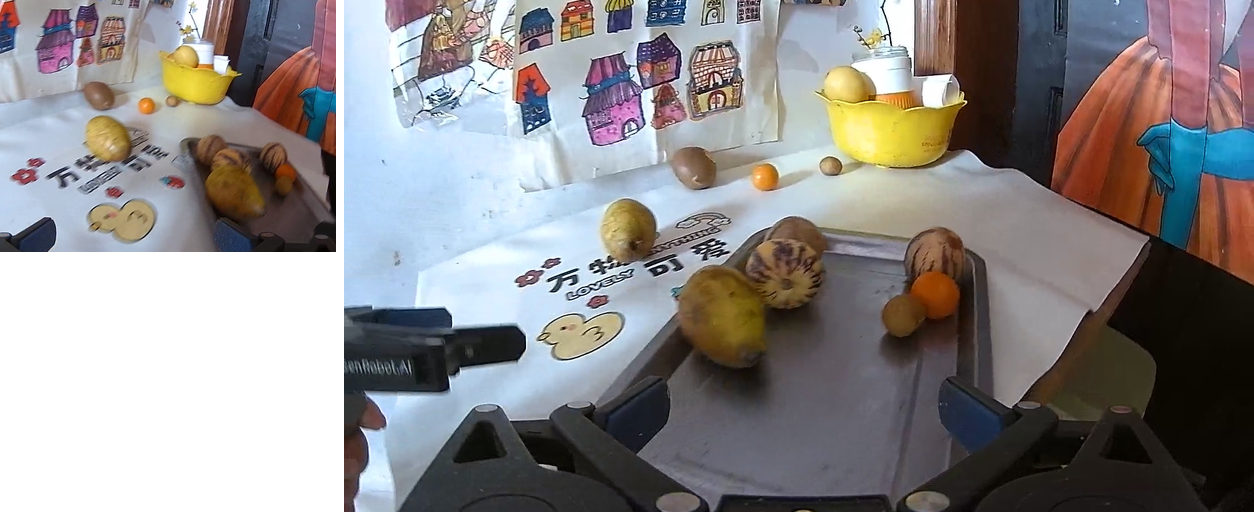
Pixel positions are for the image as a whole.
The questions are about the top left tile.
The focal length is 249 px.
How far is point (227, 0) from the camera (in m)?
0.564
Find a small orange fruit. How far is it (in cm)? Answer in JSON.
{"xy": [146, 105], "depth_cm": 48.3}
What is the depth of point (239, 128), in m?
0.521
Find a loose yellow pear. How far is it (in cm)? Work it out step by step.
Pixel: (108, 142)
Endpoints: (108, 115), (108, 162)
Size in pixels = 162 − 115 = 47 px
Real size ≈ 5.9 cm
Depth = focal length × real size / size in pixels = 249 × 5.9 / 47 = 31.3 cm
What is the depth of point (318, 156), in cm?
47.1
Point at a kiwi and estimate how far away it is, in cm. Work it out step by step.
Pixel: (99, 95)
Endpoints: (89, 103), (108, 87)
Size in pixels = √((108 − 89)² + (103 − 87)²) = 25 px
Real size ≈ 4.7 cm
Depth = focal length × real size / size in pixels = 249 × 4.7 / 25 = 46.8 cm
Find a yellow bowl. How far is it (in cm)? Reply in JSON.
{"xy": [196, 85], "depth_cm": 55.0}
